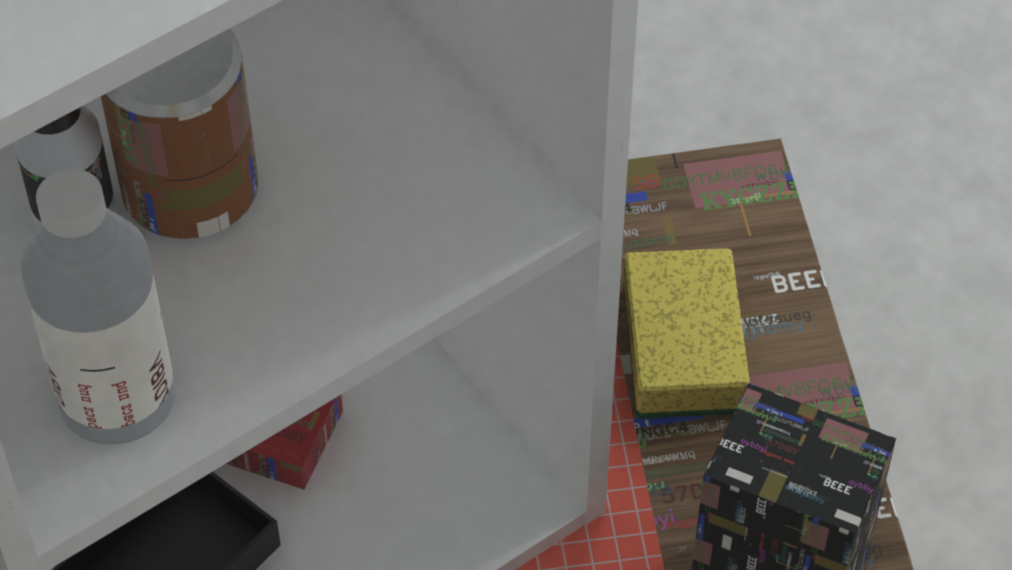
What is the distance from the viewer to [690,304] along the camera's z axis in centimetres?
162.6

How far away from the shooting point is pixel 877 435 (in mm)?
1411

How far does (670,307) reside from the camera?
5.330 ft

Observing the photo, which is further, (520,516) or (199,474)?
(520,516)

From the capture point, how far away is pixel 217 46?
123.5 cm

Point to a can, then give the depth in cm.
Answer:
(186,142), 123.1 cm

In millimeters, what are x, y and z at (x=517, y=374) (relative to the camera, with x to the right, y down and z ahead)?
(7, 56, 1536)

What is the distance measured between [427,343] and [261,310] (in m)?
0.367

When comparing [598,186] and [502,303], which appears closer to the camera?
[598,186]

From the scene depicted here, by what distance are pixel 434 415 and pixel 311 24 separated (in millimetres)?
320

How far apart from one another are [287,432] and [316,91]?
284 millimetres

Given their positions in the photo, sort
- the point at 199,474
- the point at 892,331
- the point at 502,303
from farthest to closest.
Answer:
1. the point at 892,331
2. the point at 502,303
3. the point at 199,474

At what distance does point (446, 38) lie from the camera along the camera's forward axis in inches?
53.58

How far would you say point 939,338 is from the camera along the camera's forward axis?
2738 mm

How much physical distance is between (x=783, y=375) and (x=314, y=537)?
33.6cm

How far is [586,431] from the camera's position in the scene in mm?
1484

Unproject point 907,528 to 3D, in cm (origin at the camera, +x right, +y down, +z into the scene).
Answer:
(42.8, 25.9, 259.4)

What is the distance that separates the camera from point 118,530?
1.533m
